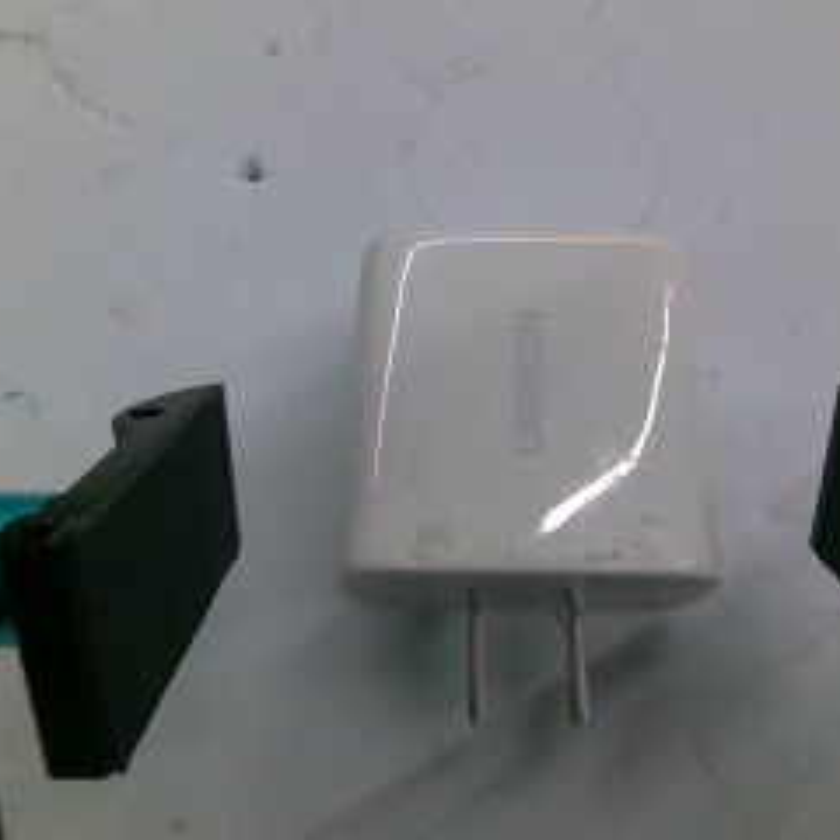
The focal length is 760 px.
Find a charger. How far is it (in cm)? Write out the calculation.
Position in the image: (533, 498)
Edges: (355, 479), (705, 479)
Size in the image = 705 - 355 = 350 px
Physical size ≈ 4.2 cm
Distance from the camera = focal length * physical size / size in the image = 760 * 4.2 / 350 = 9.1 cm
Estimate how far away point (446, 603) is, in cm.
9.8
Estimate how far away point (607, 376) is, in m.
0.095
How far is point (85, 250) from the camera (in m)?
0.138
